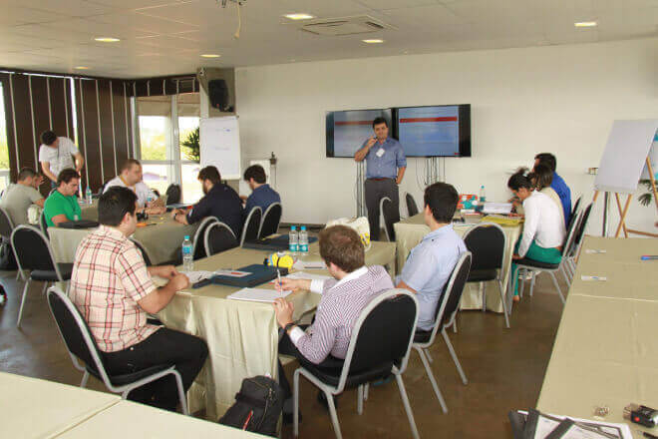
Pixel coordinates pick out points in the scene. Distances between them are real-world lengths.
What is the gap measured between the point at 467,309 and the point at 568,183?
3509 millimetres

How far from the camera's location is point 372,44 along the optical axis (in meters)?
6.88

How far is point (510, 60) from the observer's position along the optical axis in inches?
284

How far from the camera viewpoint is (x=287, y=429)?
2.66 m

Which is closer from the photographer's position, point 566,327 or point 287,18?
point 566,327

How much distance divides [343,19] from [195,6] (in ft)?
4.93

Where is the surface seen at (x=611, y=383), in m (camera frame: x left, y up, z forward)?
(-0.82, -0.47, 1.50)

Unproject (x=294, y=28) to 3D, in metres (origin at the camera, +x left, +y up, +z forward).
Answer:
(0.38, 2.14, 5.79)

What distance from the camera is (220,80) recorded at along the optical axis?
891 centimetres

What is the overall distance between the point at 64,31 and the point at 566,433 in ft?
21.0

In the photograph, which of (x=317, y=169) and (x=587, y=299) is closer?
(x=587, y=299)

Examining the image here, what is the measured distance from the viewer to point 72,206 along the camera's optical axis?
4.87 metres

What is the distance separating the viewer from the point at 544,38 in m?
6.45

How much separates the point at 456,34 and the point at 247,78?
13.7 ft

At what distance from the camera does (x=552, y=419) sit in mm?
1243

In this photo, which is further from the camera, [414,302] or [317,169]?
[317,169]

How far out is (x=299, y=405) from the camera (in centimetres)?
290

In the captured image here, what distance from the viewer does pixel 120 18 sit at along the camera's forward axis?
16.9 feet

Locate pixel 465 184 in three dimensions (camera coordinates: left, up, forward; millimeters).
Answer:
(-2026, 527, 7707)

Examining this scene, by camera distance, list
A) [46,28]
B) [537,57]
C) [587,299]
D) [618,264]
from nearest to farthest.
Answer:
[587,299] < [618,264] < [46,28] < [537,57]

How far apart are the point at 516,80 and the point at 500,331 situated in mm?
4419

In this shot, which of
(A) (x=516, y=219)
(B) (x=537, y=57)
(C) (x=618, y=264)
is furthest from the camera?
(B) (x=537, y=57)

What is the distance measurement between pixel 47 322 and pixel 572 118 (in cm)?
662
